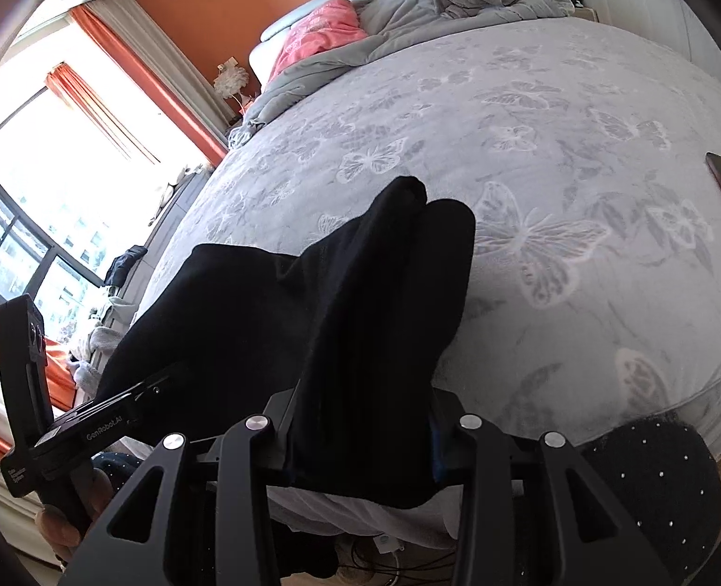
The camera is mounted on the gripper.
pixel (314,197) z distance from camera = 39.3 centimetres.
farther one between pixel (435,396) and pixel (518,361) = Pixel (518,361).
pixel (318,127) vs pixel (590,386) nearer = Pixel (590,386).
